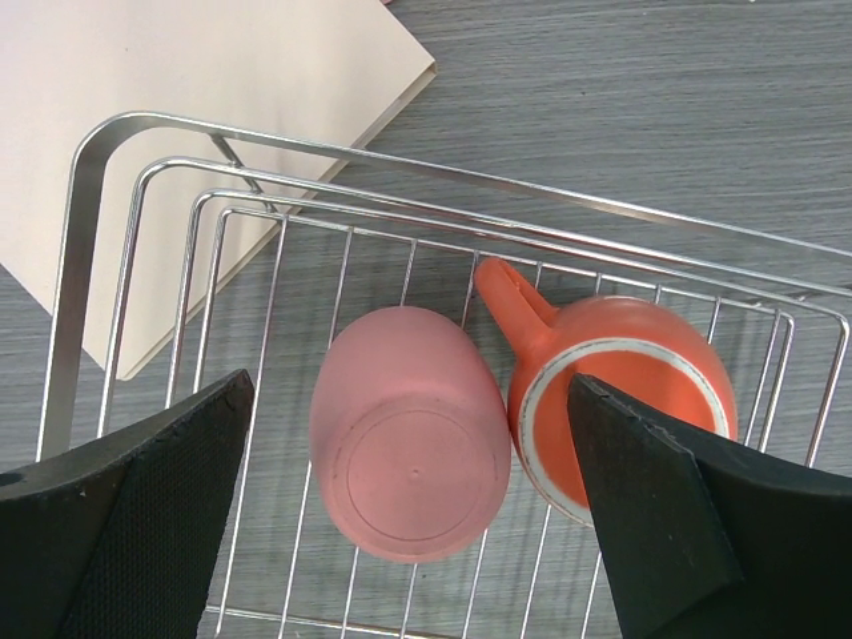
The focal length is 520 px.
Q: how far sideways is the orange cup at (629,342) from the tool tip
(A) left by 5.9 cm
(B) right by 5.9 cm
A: (B)
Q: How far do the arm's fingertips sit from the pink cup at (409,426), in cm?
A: 1.2 cm
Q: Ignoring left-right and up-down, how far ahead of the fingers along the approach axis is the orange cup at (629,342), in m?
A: 0.006 m
